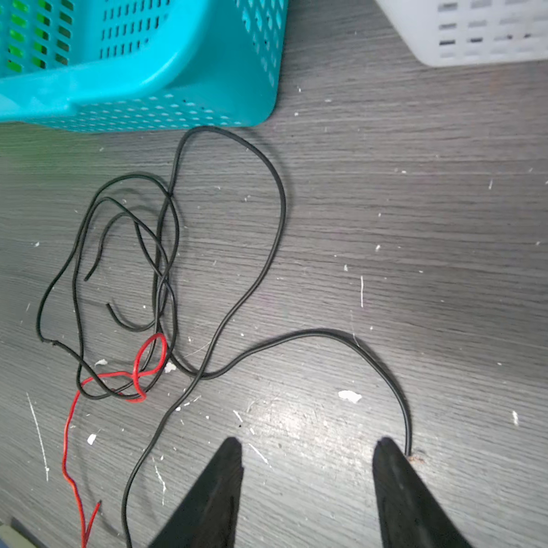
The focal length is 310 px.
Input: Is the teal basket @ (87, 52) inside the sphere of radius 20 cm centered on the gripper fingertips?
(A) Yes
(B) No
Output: (B) No
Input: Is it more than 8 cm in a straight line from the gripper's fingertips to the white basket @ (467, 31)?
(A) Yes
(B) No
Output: (A) Yes
